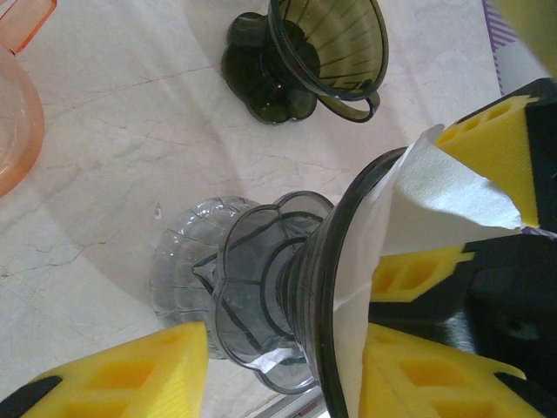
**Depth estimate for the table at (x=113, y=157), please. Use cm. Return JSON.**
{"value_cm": 21.8}

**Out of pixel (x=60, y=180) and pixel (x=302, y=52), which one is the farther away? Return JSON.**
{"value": "pixel (x=302, y=52)"}

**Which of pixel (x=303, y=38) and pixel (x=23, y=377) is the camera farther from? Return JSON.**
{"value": "pixel (x=303, y=38)"}

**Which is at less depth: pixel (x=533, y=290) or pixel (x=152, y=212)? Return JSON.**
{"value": "pixel (x=533, y=290)"}

